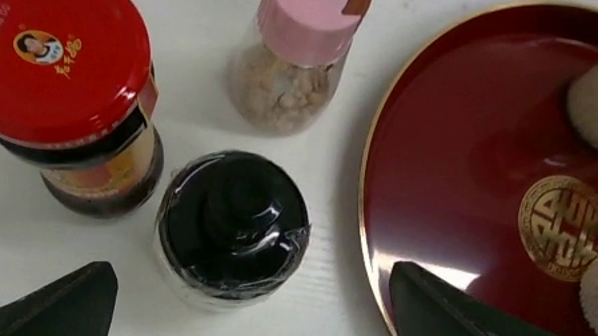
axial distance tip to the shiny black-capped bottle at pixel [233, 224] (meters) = 0.02
